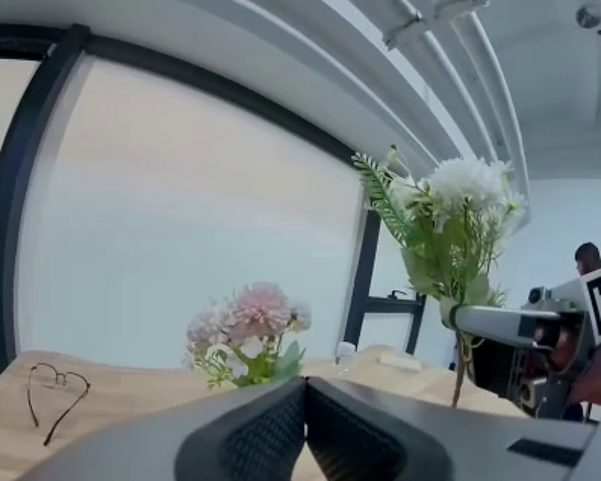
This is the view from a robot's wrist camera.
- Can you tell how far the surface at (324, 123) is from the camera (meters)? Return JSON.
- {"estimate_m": 1.087}
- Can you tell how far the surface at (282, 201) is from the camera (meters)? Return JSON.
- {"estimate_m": 1.088}
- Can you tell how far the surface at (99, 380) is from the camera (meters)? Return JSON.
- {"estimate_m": 0.340}
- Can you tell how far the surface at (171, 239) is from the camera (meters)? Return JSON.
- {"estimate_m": 0.809}
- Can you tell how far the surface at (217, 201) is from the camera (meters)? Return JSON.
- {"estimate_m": 0.910}
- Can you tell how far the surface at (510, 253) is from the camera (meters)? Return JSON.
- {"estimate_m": 2.034}
